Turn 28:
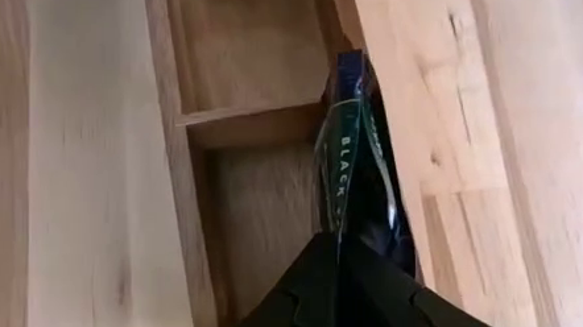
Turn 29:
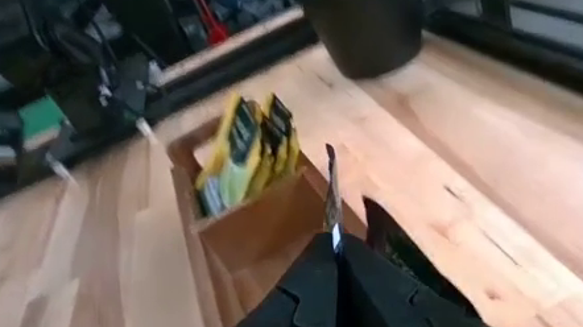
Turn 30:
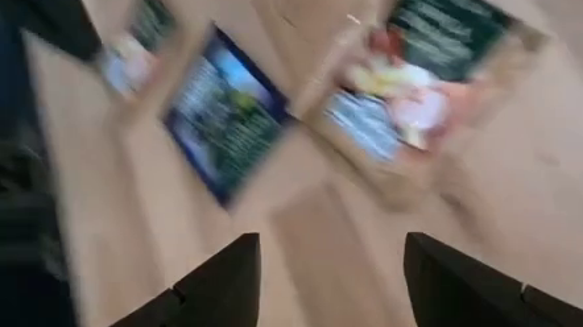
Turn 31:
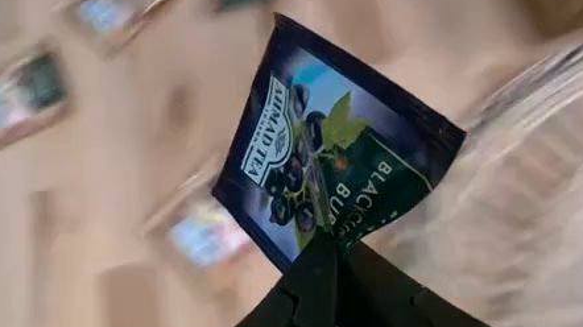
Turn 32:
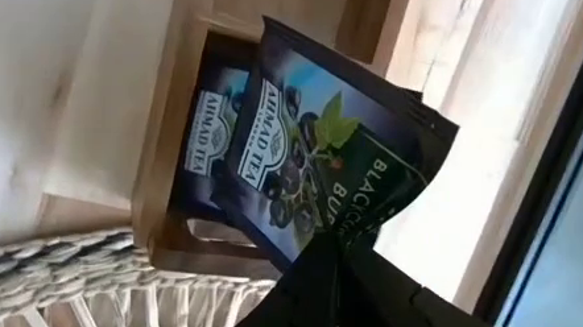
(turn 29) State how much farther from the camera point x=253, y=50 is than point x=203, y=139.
26 cm

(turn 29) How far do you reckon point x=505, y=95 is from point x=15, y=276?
41 cm

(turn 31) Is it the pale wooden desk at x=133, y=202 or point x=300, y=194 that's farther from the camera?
the pale wooden desk at x=133, y=202

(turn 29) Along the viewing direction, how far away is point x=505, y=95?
30 cm

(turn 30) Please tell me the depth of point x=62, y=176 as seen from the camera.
32 cm

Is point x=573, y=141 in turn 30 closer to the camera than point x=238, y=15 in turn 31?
yes

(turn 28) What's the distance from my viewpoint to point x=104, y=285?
19 cm

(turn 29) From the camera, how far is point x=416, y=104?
33 cm

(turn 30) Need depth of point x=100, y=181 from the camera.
29 cm

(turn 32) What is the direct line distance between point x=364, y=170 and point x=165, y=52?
12 cm

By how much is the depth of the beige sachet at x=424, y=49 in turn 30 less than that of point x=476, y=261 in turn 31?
8 cm

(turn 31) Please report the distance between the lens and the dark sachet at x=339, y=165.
11 cm

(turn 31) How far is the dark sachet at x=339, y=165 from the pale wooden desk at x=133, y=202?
21 cm

